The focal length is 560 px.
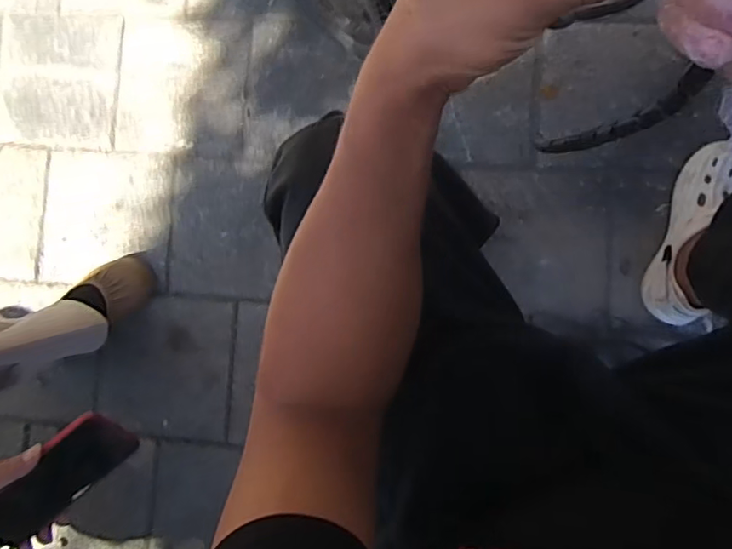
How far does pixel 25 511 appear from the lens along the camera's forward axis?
593 mm

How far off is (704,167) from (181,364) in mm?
876

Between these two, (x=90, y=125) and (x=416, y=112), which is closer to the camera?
(x=416, y=112)

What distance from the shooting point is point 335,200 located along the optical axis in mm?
317

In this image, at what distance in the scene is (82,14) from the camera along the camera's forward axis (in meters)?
0.963

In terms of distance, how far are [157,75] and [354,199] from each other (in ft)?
2.529

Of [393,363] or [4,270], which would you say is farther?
[4,270]

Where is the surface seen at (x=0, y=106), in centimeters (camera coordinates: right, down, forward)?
(-63.3, -29.4, 96.6)

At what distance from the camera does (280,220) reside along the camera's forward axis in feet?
1.398

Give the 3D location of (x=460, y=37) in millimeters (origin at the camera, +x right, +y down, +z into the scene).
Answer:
(45, -114, 256)

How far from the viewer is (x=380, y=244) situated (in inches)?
12.90

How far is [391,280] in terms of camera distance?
0.338 meters

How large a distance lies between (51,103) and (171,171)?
0.826 ft

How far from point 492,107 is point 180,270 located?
0.581 m

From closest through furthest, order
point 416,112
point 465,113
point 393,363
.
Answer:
point 416,112 < point 393,363 < point 465,113

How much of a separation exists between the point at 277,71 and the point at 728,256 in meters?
0.707

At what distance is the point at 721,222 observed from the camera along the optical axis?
0.659 m

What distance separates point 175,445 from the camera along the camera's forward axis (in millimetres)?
1036

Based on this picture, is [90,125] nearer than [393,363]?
No

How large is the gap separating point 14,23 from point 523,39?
3.492 ft

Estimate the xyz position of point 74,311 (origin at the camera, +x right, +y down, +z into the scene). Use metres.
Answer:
(-0.430, 0.049, 0.854)

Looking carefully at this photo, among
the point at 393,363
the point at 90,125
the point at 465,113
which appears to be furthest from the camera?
the point at 90,125

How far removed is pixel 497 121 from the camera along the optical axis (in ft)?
2.816
